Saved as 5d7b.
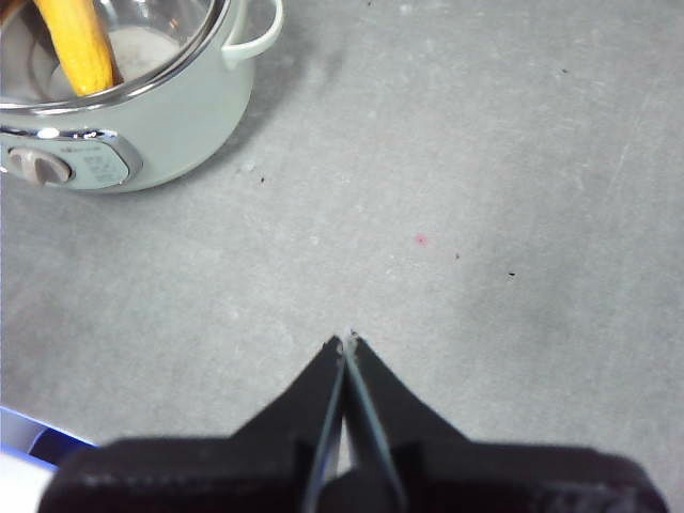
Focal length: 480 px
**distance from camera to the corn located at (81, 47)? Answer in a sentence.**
The distance from the camera to the corn located at (81, 47) is 367 mm.

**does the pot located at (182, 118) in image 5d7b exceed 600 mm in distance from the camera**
no

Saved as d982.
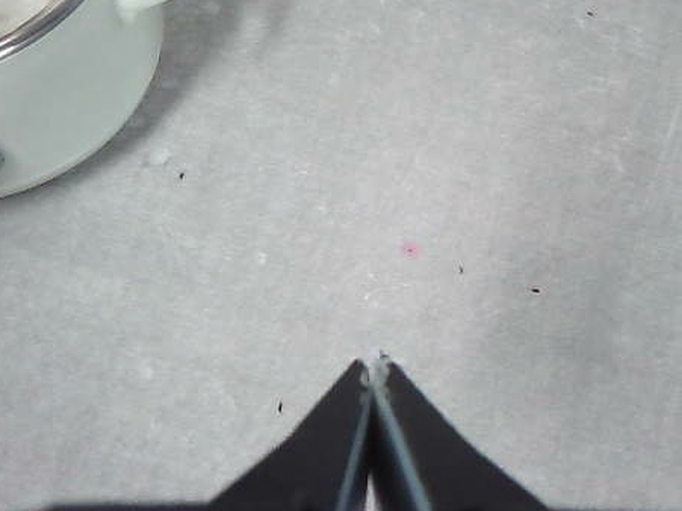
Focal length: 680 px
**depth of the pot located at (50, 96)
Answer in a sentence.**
By my estimate, the pot located at (50, 96) is 365 mm from the camera.

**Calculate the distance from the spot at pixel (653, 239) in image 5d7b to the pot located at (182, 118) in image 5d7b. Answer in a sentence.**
The segment joining the spot at pixel (653, 239) in image 5d7b and the pot located at (182, 118) in image 5d7b has a length of 451 mm.

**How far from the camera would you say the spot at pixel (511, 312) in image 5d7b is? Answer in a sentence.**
The spot at pixel (511, 312) in image 5d7b sits 442 mm from the camera.

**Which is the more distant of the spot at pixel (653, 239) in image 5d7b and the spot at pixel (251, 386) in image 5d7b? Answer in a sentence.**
From the camera's viewpoint, the farther of the spot at pixel (653, 239) in image 5d7b and the spot at pixel (251, 386) in image 5d7b is the spot at pixel (653, 239) in image 5d7b.

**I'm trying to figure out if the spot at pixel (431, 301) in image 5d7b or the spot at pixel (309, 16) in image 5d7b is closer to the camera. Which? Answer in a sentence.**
Of the spot at pixel (431, 301) in image 5d7b and the spot at pixel (309, 16) in image 5d7b, nearest the camera position is the spot at pixel (431, 301) in image 5d7b.

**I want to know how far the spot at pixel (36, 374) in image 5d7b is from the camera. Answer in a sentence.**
The image puts the spot at pixel (36, 374) in image 5d7b at a depth of 386 mm.

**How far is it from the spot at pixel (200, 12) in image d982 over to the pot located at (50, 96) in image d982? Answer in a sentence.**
From the spot at pixel (200, 12) in image d982 to the pot located at (50, 96) in image d982 it is 175 mm.

